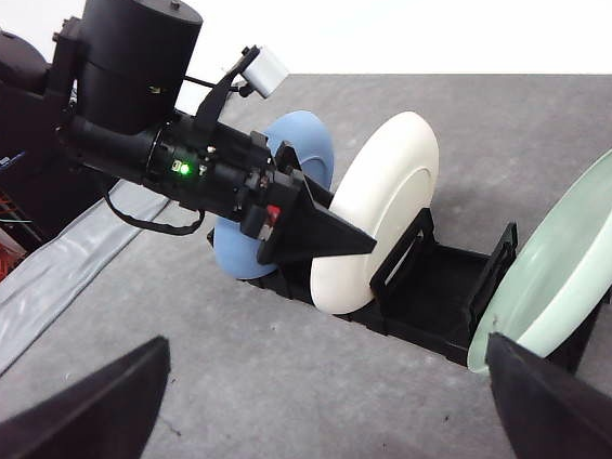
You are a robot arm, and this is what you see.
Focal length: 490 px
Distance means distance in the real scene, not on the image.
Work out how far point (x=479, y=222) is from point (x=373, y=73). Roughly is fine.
46 cm
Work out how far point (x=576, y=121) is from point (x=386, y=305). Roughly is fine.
36 cm
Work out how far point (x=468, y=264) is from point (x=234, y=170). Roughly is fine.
28 cm
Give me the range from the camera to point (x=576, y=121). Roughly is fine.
60 cm
